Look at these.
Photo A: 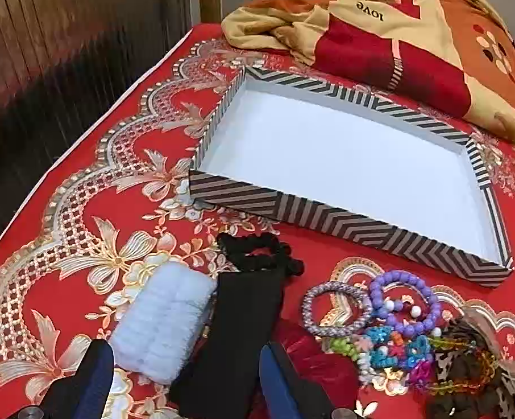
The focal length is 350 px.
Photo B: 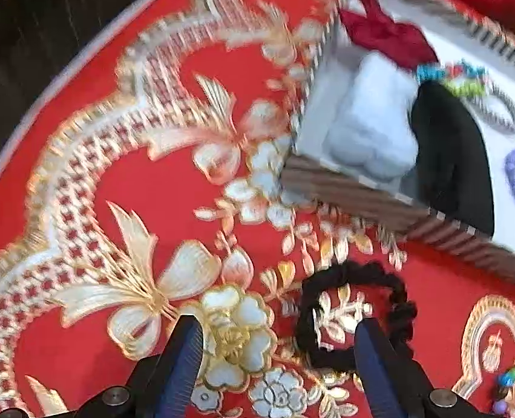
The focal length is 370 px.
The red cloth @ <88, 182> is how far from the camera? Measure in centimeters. About 19.6 centimetres.
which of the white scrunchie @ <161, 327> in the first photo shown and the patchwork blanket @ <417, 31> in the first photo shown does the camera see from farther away The patchwork blanket is more distant.
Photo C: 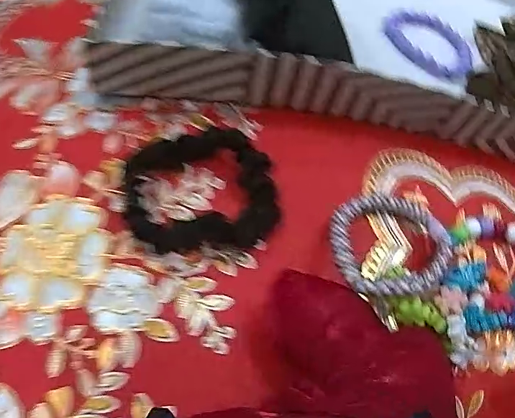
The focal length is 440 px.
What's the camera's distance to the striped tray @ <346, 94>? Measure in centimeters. Estimated at 20.8 centimetres.
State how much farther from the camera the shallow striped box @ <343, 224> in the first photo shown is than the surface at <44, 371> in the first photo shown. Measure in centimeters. Approximately 9.6 centimetres.
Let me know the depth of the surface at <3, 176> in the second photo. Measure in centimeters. 19.1 centimetres from the camera.
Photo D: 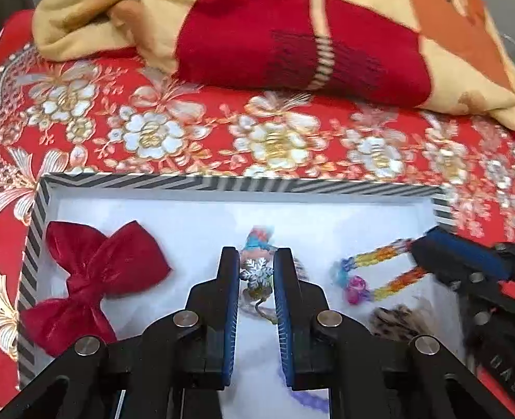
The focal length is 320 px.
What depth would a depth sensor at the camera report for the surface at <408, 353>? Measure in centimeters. About 6.9 centimetres from the camera.
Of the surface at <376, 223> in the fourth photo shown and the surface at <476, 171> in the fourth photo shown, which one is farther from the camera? The surface at <476, 171> in the fourth photo shown is deeper.
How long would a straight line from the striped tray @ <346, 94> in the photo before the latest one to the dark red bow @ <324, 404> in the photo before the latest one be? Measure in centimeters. My estimate is 14.2 centimetres.
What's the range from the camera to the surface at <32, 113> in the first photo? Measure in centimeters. Around 40.3 centimetres.
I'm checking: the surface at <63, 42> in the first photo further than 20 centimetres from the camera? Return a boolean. true
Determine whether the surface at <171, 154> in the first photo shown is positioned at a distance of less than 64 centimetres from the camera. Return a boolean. true
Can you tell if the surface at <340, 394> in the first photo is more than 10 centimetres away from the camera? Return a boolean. true
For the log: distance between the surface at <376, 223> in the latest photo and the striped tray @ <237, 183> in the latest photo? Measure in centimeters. It comes to 12.8 centimetres.
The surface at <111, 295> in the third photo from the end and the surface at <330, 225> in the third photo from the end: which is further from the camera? The surface at <330, 225> in the third photo from the end is further away.
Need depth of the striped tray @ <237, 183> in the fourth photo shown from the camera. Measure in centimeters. Its depth is about 22.0 centimetres.
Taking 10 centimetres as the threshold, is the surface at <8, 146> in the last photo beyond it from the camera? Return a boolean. true
